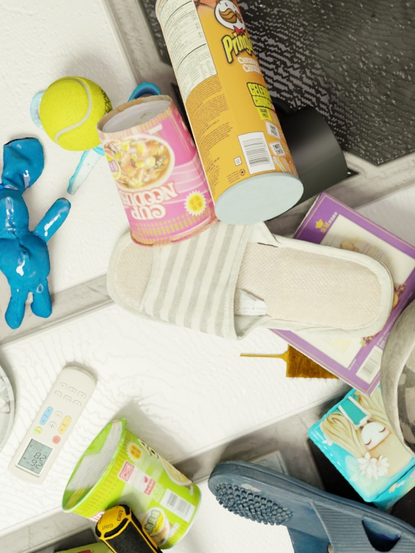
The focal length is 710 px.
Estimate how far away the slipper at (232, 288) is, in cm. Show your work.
Edge pixels: (107, 283), (392, 283)
Real size across the view: about 26.5 cm
Size in pixels = 392 - 107 = 285 px
Depth = focal length * real size / size in pixels = 710 * 26.5 / 285 = 66.0 cm
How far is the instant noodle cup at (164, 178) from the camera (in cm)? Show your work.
Edge pixels: (133, 99), (179, 240)
Real size across the view: about 13.3 cm
Size in pixels = sqrt((179 - 133)^2 + (240 - 99)^2) = 148 px
Depth = focal length * real size / size in pixels = 710 * 13.3 / 148 = 63.8 cm
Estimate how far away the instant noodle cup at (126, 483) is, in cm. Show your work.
Edge pixels: (79, 460), (198, 505)
Real size across the view: about 12.4 cm
Size in pixels = sqrt((198 - 79)^2 + (505 - 460)^2) = 127 px
Depth = focal length * real size / size in pixels = 710 * 12.4 / 127 = 69.3 cm
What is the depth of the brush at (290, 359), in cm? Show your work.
Edge pixels: (240, 354), (336, 379)
Real size across the view: about 10.2 cm
Size in pixels = sqrt((336 - 240)^2 + (379 - 354)^2) = 99 px
Depth = focal length * real size / size in pixels = 710 * 10.2 / 99 = 73.2 cm
